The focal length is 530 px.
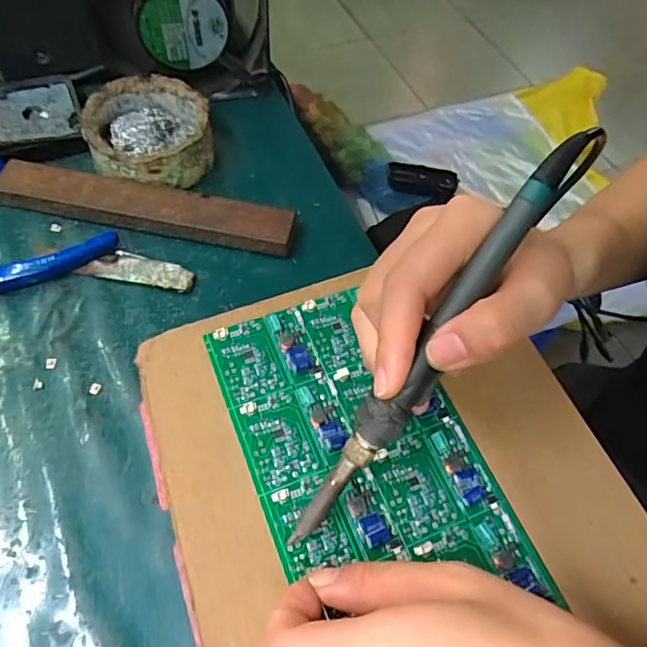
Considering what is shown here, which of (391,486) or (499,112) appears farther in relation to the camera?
(499,112)

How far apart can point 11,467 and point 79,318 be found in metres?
0.09

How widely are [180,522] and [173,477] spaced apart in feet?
0.07

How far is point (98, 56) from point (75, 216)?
0.15 meters

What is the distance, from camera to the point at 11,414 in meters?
0.29

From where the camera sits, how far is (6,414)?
0.29 meters

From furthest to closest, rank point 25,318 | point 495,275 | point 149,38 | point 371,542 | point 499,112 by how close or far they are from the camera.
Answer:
1. point 499,112
2. point 149,38
3. point 25,318
4. point 371,542
5. point 495,275

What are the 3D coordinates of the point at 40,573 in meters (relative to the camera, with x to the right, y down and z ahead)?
(-0.131, 0.116, 0.247)

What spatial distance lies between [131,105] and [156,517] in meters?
0.30

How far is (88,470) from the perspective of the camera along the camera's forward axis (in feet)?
0.89

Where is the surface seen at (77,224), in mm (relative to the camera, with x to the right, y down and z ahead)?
(-168, -67, 362)

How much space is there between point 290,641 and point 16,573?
154 mm

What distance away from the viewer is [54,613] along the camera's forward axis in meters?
0.24

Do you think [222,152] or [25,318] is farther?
[222,152]

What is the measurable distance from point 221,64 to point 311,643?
1.317 ft

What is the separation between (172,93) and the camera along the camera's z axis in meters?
0.40

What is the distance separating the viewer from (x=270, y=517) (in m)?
0.24

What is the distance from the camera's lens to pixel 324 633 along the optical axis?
16.7 cm

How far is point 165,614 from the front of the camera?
241 millimetres

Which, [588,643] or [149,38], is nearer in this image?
[588,643]

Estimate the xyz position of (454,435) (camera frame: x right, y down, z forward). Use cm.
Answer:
(6.5, 5.6, 26.5)

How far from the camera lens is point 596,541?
0.26 m

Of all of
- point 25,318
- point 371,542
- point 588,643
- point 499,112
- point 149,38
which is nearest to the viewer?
point 588,643
